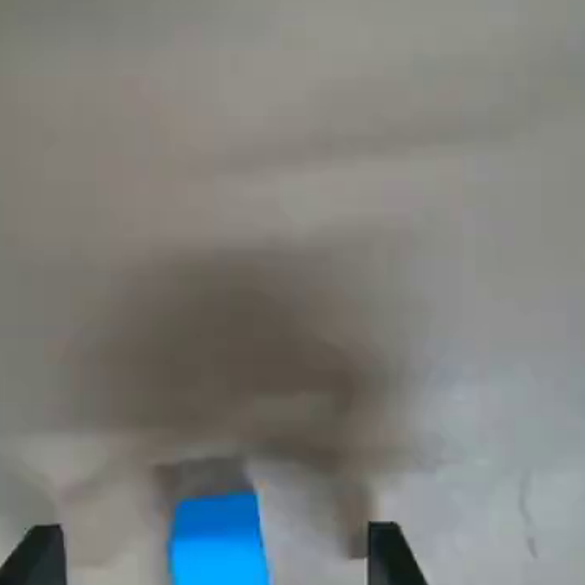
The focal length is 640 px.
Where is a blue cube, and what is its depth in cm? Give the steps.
Position in the image: (216, 572)
Edge pixels: (170, 561), (263, 554)
Size in the image = sqrt((263 - 170)**2 + (561 - 554)**2) = 93 px
True size ~ 2.0 cm
Depth = focal length * true size / size in the image = 640 * 2.0 / 93 = 13.8 cm
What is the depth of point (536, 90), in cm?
14.0
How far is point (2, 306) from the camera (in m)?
0.14
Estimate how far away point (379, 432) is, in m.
0.15
